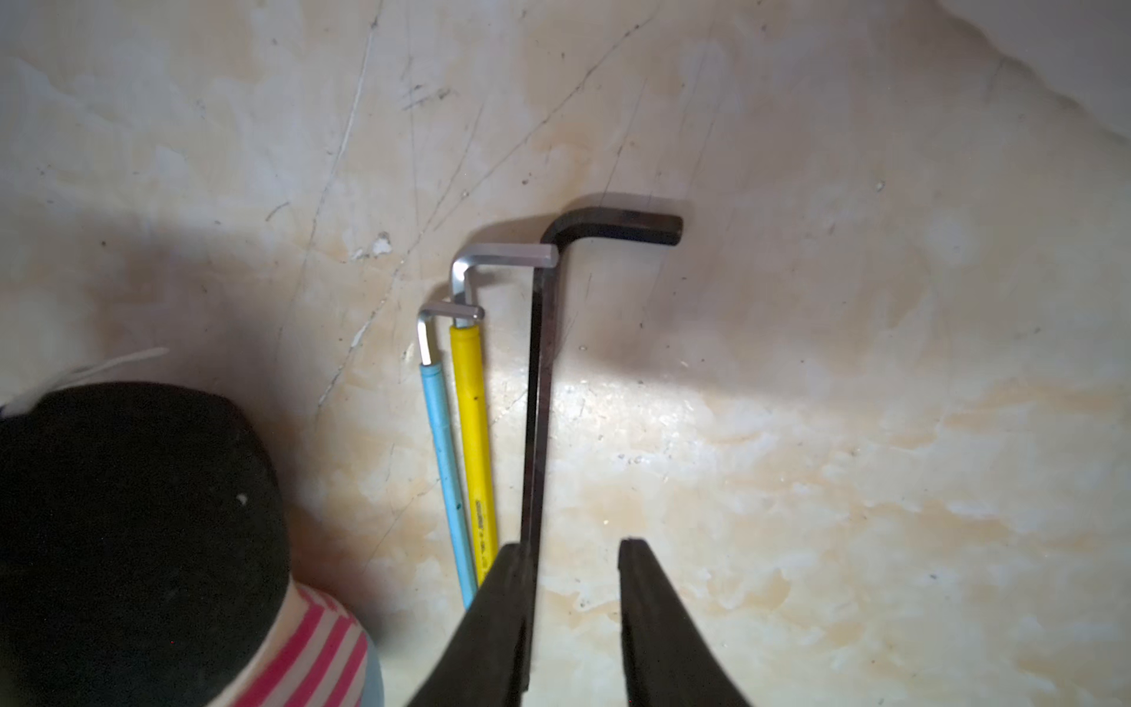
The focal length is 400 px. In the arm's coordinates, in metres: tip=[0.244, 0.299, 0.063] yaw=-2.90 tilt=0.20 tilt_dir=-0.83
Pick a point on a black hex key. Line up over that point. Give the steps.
Black hex key: at (535, 397)
Going straight down, the gripper lands at: (584, 450)
Gap right in the image ≈ -0.017 m
Gap up in the image ≈ 0.022 m
Image right, in the arm's axes = (cos(yaw), sin(yaw)) = (cos(-2.90), sin(-2.90)) = (-0.971, -0.239)
Image up, in the arm's axes = (-sin(yaw), cos(yaw)) = (0.239, -0.971)
Move = gap right × image right + gap up × image up = -0.017 × (-0.971, -0.239) + 0.022 × (0.239, -0.971) = (0.022, -0.017) m
Target = tip + move = (0.244, 0.299) + (0.022, -0.017) = (0.266, 0.282) m
Length of the move = √(0.022² + (-0.017)²) = 0.028 m
Lined up before moving (within 0.02 m)? 0.028 ≥ 0.02, so no
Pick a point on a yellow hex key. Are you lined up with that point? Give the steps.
Yellow hex key: at (475, 428)
Going straight down, the gripper lands at: (584, 450)
Gap right in the image ≈ -0.039 m
Gap up in the image ≈ 0.011 m
Image right, in the arm's axes = (cos(yaw), sin(yaw)) = (cos(-2.90), sin(-2.90)) = (-0.971, -0.239)
Image up, in the arm's axes = (-sin(yaw), cos(yaw)) = (0.239, -0.971)
Move = gap right × image right + gap up × image up = -0.039 × (-0.971, -0.239) + 0.011 × (0.239, -0.971) = (0.040, -0.001) m
Target = tip + move = (0.244, 0.299) + (0.040, -0.001) = (0.284, 0.298) m
Length of the move = √(0.040² + (-0.001)²) = 0.040 m
Lined up (within 0.02 m)? 0.040 ≥ 0.02, so no
